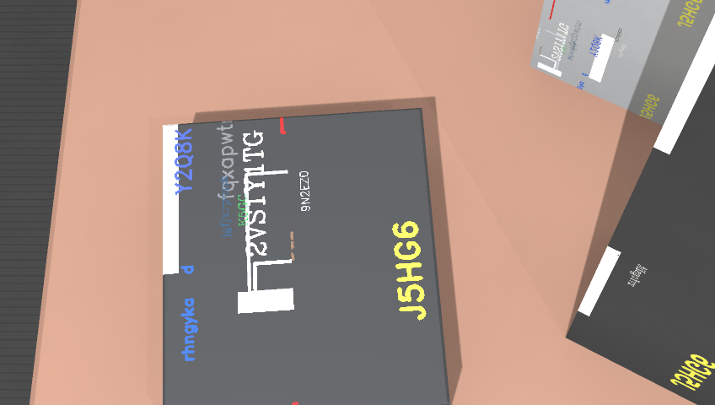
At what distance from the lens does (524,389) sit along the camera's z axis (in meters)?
0.333

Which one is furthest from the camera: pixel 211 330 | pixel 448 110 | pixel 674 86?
pixel 448 110

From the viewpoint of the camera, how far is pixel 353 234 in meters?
0.321

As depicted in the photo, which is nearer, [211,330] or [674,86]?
[211,330]

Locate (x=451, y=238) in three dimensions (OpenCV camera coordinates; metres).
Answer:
(0.027, 0.010, 0.352)

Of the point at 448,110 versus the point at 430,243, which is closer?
the point at 430,243

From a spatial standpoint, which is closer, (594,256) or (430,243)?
(430,243)

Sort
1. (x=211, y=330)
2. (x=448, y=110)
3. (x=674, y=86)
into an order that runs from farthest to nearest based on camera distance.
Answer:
(x=448, y=110), (x=674, y=86), (x=211, y=330)

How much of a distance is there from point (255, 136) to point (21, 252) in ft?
3.137

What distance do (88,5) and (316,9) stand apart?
0.073 metres

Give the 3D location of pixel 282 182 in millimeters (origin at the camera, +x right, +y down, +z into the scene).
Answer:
(-20, -5, 328)

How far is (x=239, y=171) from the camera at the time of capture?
329 mm

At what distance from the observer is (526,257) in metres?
0.349

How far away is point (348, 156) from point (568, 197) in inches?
2.78

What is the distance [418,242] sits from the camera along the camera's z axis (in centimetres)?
32.0

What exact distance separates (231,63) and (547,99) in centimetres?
9.9

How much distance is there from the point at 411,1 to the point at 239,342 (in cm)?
13.3

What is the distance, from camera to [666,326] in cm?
29.5

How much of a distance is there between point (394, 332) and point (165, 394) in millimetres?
60

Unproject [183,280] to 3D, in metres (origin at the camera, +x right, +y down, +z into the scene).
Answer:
(-0.046, 0.020, 0.317)

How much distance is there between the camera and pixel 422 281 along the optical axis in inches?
12.42

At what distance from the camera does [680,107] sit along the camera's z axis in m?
0.211

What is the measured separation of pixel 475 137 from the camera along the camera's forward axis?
14.35 inches
